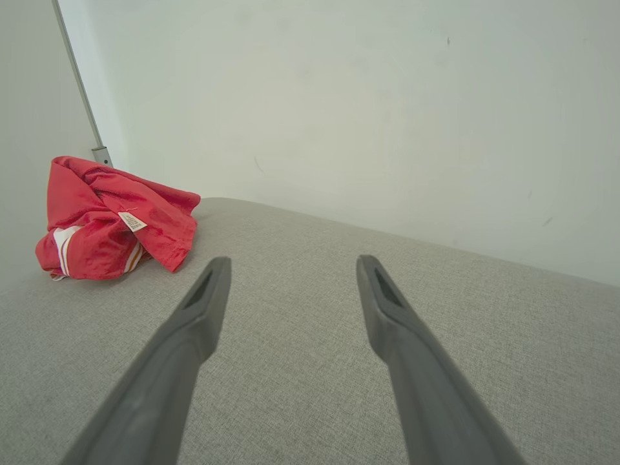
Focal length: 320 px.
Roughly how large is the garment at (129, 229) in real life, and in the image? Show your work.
Real size ≈ 18.5 cm
Edges: (47, 215), (193, 241)
Size in the image = √((193 − 47)² + (241 − 215)²) = 148 px
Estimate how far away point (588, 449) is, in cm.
19.1
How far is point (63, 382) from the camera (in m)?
0.258
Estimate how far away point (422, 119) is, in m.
0.488
